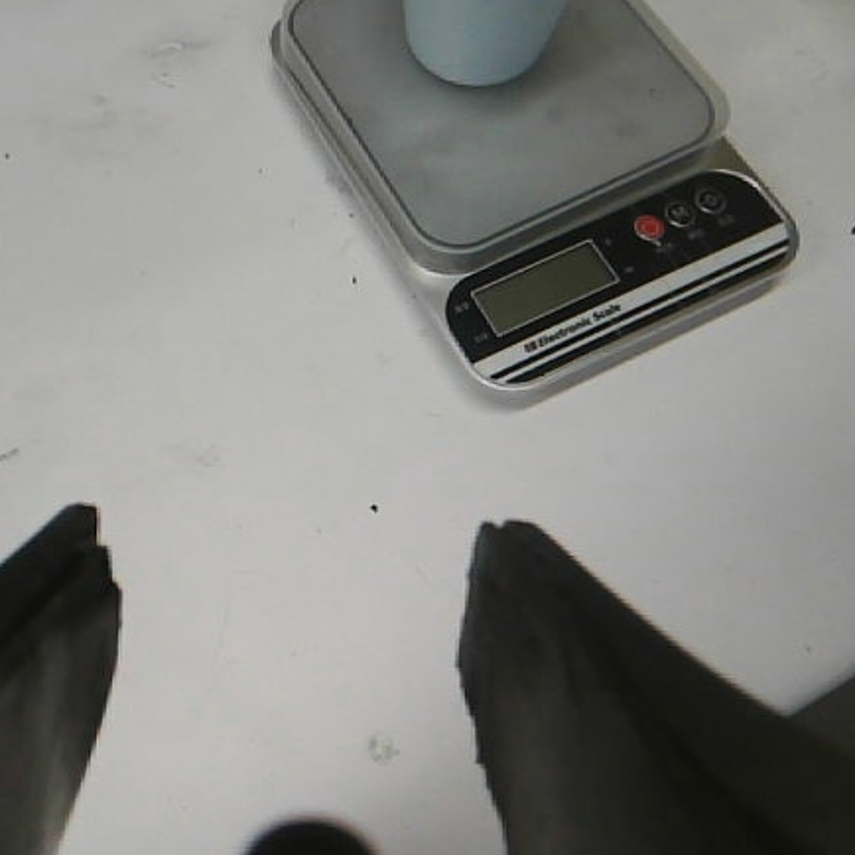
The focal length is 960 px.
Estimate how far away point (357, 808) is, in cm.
31.3
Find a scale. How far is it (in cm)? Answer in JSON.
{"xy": [570, 215], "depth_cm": 37.5}
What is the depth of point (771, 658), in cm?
33.1
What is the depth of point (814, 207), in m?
0.41
